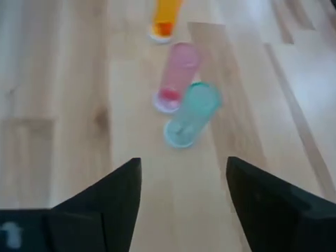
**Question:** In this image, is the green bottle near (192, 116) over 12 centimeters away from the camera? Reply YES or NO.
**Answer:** YES

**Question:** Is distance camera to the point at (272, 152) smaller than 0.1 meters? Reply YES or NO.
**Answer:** NO

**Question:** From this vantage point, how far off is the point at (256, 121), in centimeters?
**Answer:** 21.8 centimeters

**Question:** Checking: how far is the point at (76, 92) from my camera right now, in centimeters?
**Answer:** 19.5 centimeters

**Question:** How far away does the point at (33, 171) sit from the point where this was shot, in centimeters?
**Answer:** 16.1 centimeters

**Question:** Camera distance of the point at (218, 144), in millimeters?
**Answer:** 199 millimeters

